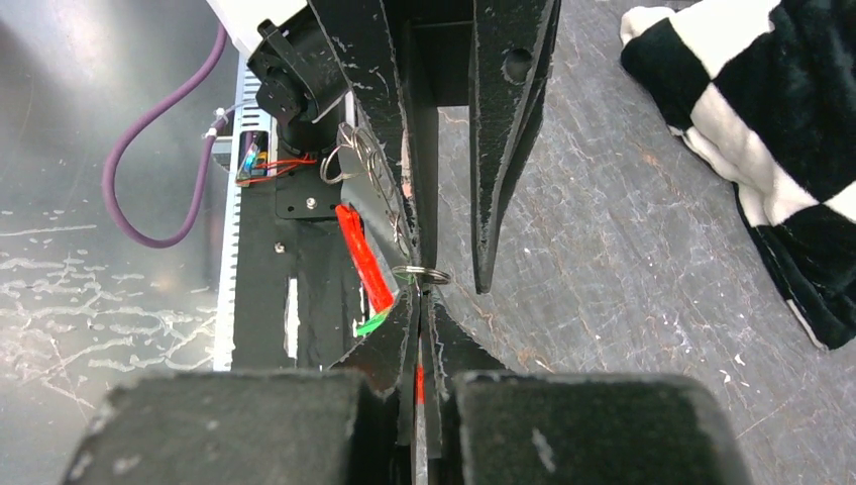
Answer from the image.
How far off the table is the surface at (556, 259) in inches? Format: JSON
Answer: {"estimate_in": 0.0}
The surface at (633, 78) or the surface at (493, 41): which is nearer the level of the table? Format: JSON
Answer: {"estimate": "surface at (633, 78)"}
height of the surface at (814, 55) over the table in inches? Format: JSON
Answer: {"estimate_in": 5.8}
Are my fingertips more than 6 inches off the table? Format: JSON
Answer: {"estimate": true}
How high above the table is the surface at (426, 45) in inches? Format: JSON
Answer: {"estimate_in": 11.1}
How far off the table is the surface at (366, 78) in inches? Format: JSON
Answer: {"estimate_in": 11.5}
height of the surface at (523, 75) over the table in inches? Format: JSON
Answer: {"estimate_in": 11.9}
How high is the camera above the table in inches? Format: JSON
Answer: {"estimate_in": 15.3}
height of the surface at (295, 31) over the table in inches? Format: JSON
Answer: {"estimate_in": 5.8}
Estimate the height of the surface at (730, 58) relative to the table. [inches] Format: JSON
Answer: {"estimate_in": 4.3}
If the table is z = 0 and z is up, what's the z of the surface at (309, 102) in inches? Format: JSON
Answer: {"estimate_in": 4.3}
